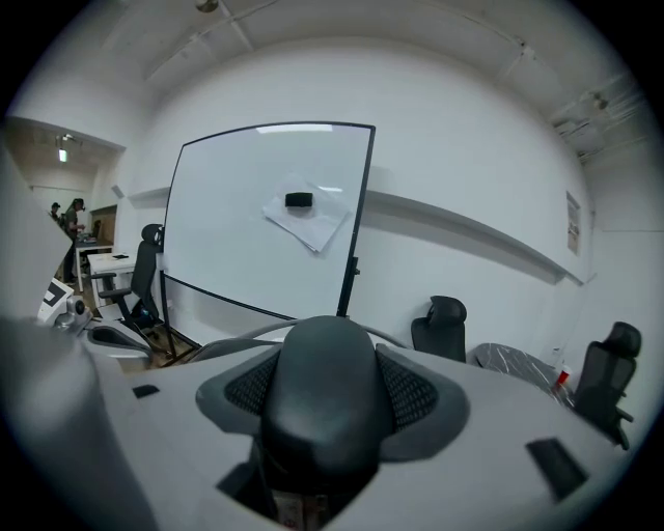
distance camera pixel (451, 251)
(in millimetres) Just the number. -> 802
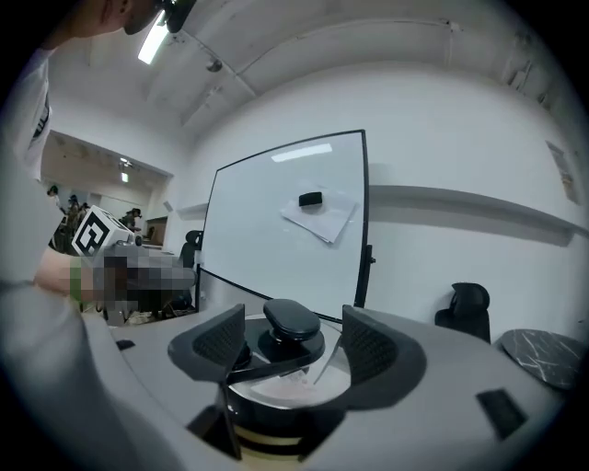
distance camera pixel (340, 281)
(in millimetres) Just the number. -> 520
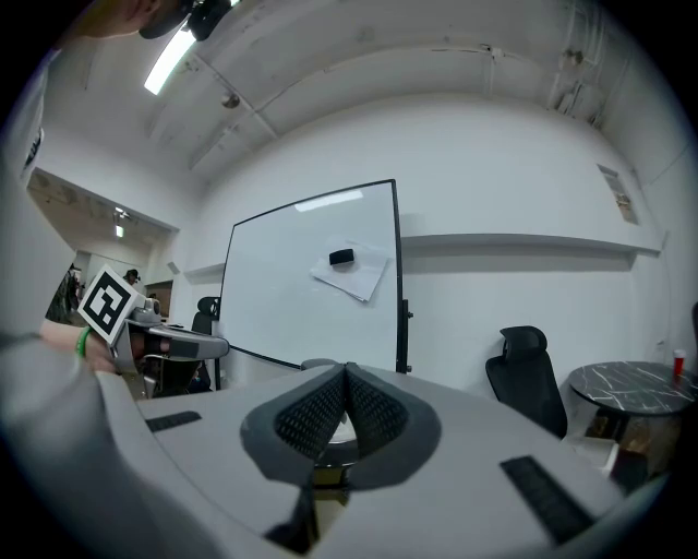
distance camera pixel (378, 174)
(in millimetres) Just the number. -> 900
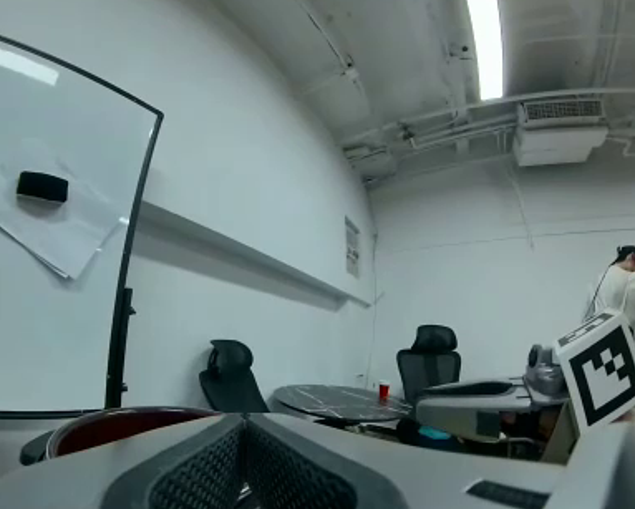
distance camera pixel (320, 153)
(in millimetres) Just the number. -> 2173
